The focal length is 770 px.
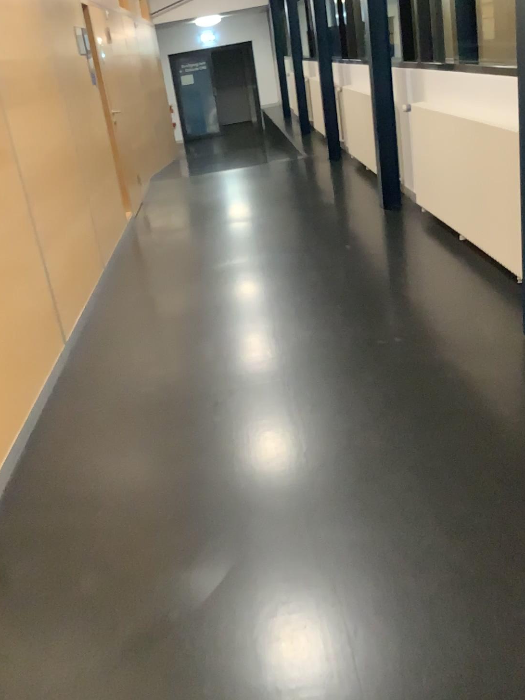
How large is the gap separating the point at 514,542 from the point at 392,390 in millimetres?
1097

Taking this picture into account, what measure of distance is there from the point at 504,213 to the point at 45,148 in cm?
268

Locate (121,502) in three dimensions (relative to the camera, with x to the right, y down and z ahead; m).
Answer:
(-0.50, 0.54, 2.72)

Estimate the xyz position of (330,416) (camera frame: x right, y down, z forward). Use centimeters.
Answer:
(27, 26, 309)

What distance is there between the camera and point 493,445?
271 centimetres

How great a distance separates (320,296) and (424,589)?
2.60 metres

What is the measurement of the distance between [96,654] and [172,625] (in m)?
0.21

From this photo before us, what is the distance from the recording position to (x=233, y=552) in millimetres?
2353

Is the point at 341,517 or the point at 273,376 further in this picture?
the point at 273,376

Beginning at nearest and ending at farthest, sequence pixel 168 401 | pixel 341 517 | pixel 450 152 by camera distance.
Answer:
pixel 341 517
pixel 168 401
pixel 450 152

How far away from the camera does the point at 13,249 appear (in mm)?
3517

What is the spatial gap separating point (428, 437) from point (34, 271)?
2.19 metres

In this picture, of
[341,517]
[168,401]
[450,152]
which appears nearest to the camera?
[341,517]

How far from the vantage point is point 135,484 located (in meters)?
2.82

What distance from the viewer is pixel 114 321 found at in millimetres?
4657

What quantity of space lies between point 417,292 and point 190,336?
128cm

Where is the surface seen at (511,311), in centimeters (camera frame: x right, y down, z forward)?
(123, -19, 385)

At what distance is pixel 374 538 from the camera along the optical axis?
7.61 ft

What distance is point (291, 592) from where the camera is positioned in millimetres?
2143

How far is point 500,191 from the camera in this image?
4.16 metres

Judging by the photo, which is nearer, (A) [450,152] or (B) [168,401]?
(B) [168,401]

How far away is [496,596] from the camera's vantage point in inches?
79.2
